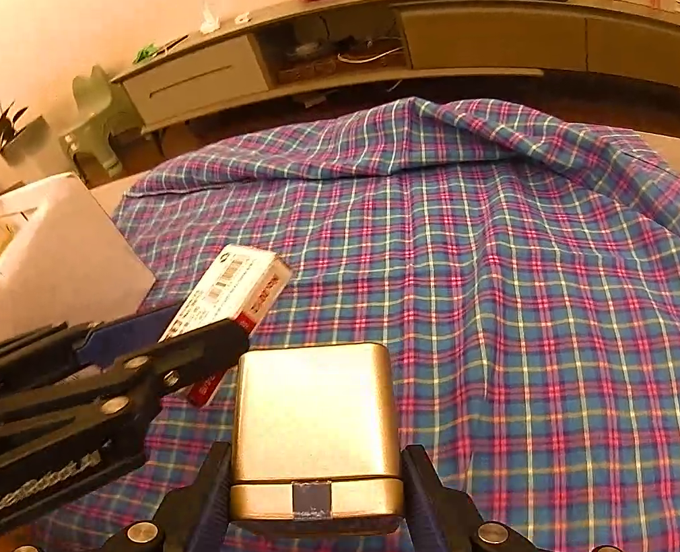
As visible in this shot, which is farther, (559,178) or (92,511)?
(559,178)

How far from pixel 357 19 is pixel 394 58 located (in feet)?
1.090

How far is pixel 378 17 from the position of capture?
4.480ft

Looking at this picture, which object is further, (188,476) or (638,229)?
(638,229)

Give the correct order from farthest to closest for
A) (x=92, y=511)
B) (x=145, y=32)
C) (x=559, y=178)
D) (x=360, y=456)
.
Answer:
1. (x=145, y=32)
2. (x=559, y=178)
3. (x=92, y=511)
4. (x=360, y=456)

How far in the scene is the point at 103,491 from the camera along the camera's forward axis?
19.6 centimetres

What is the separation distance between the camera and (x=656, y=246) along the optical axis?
0.212 meters

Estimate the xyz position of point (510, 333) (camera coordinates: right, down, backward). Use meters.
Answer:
(0.092, 0.028, -0.207)

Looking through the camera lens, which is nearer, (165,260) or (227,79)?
(165,260)

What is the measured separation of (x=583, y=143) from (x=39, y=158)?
242.8 cm

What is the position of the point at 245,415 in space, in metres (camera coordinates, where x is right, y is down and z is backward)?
(-0.026, 0.038, -0.106)

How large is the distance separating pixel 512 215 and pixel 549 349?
0.101 m

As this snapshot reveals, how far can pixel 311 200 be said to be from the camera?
1.095ft

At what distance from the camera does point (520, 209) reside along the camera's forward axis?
26.4 centimetres

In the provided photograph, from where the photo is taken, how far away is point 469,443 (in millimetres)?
170

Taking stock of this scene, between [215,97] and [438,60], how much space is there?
2.665 feet

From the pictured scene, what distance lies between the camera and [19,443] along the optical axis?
7.6 cm

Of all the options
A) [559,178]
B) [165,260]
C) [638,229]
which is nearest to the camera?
[638,229]

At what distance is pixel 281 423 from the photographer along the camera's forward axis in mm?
104

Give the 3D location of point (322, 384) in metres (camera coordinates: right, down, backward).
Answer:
(-0.005, 0.030, -0.111)

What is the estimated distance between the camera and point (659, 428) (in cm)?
15.0

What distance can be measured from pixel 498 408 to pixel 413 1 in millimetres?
1258

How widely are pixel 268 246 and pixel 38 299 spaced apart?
17.1 cm
